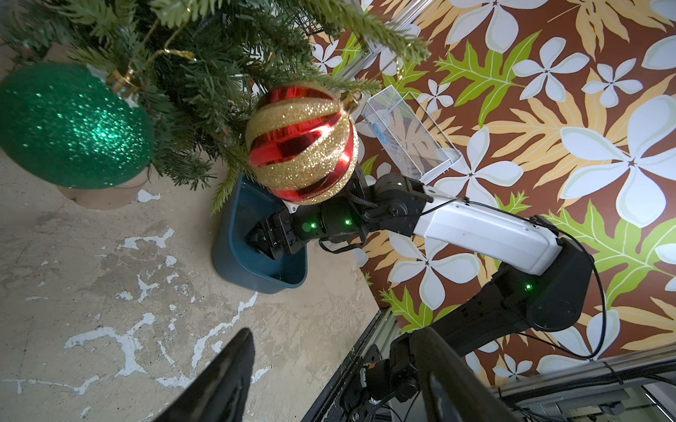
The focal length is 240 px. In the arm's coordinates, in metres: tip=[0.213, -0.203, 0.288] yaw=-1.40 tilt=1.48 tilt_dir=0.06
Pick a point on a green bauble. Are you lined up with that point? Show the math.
Green bauble: at (74, 134)
Where the gripper would land, going straight down: below the image
Error right in the image ≈ -0.123 m
Error up in the image ≈ 0.054 m
Image right, in the arm's axes = (cos(yaw), sin(yaw)) = (cos(-1.40), sin(-1.40)) = (0.170, -0.985)
Image up, in the arm's axes = (-sin(yaw), cos(yaw)) = (0.985, 0.170)
Move = error right × image right + error up × image up = -0.123 × (0.170, -0.985) + 0.054 × (0.985, 0.170) = (0.032, 0.130) m
Goal = tip + move = (0.213, -0.203) + (0.032, 0.130) = (0.245, -0.073) m
Distance to move = √(0.032² + 0.130²) = 0.134 m
Lined up (within 0.02 m)? 0.134 ≥ 0.02, so no
